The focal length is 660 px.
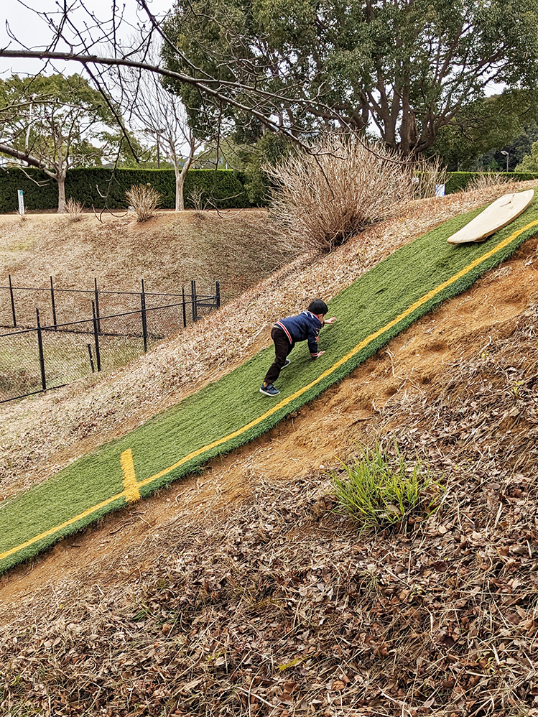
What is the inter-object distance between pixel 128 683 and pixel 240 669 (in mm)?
693

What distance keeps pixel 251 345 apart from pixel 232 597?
5664mm

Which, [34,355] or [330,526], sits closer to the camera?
[330,526]

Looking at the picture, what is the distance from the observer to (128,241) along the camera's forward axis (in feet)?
76.5

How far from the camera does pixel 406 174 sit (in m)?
13.5

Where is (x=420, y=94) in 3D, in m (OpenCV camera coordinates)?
(4.41, -7.63, 19.69)

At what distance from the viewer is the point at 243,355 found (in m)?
9.12

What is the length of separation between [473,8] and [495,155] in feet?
87.5

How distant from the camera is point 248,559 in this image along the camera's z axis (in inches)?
160

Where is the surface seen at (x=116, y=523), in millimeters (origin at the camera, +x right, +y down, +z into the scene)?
(-1307, 1420, 5648)

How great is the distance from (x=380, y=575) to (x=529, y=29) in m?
18.8

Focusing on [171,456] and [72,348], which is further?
[72,348]

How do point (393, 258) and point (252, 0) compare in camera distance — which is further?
point (252, 0)

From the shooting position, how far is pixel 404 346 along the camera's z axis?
5.92 m

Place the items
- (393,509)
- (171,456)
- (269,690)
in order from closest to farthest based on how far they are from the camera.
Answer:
1. (269,690)
2. (393,509)
3. (171,456)

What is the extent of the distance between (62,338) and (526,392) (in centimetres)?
1610

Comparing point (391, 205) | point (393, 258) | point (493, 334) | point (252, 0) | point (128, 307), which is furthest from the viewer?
point (128, 307)

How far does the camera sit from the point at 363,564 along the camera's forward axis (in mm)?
3543

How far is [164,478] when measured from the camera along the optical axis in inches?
235

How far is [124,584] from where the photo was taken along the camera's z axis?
450cm

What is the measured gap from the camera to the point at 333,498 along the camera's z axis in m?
4.22

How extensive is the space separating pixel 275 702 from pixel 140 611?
1.33 metres

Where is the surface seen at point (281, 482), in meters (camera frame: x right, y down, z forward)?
(0.10, 0.92, 4.83)
